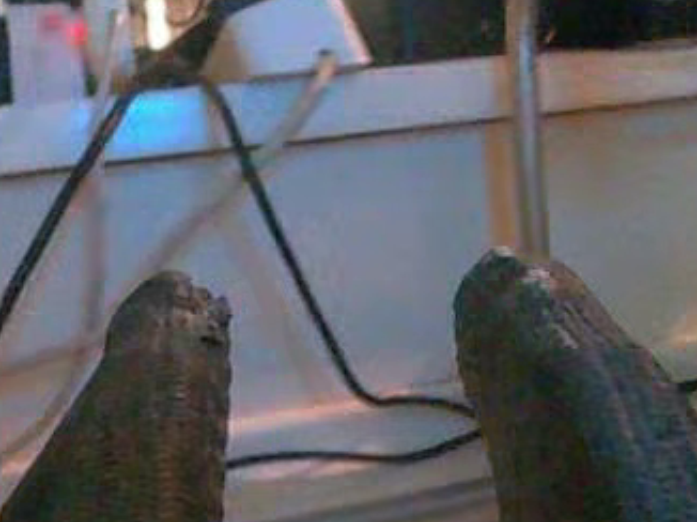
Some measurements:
Between the surface at (636, 450) and the surface at (544, 251), the one that comes first in depth is the surface at (636, 450).
Between the surface at (253, 1) and the surface at (43, 518), the one that comes first in depth is the surface at (43, 518).
Between the surface at (676, 416) and the surface at (189, 125), the one that comes first in depth is the surface at (676, 416).
Along the camera's viewing axis, the surface at (174, 93) is 469 mm out.
Taking depth into account, the surface at (544, 251) and the surface at (189, 125) are 212 mm apart.
